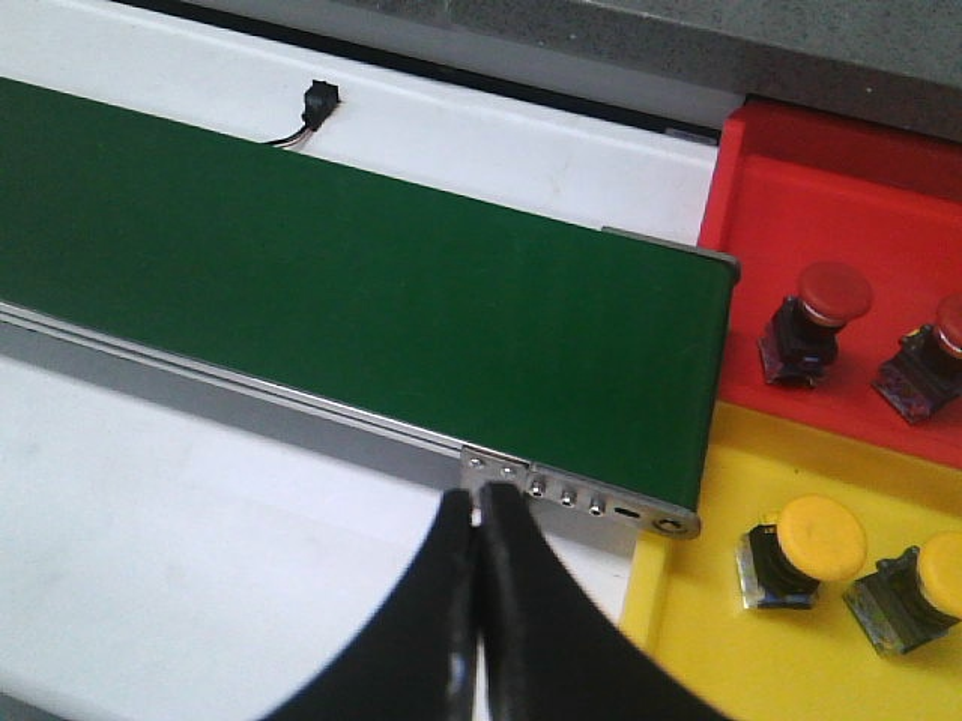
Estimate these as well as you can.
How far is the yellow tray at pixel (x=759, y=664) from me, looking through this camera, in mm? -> 355 mm
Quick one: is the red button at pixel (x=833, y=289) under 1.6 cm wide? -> No
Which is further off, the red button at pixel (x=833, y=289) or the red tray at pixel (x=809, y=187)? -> The red tray
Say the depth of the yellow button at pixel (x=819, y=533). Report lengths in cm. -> 31.6 cm
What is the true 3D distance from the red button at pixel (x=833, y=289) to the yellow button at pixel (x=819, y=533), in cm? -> 13.3 cm
